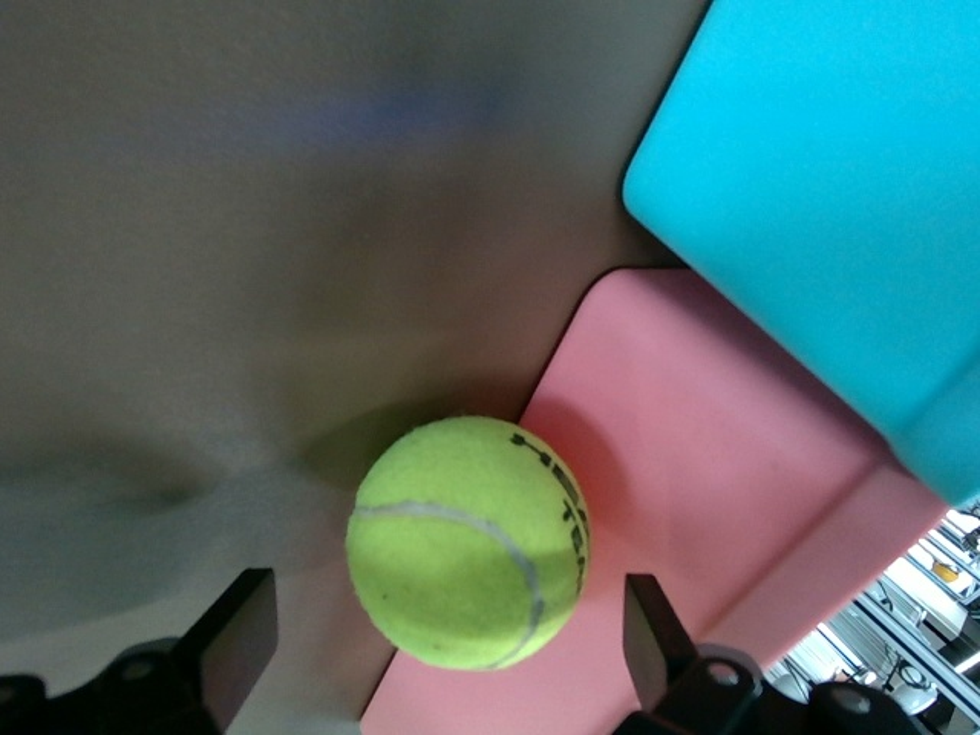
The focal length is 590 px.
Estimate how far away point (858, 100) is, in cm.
10.7
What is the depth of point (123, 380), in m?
0.102
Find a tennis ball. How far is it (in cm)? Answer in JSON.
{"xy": [467, 529], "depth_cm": 13.3}
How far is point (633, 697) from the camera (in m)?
0.171
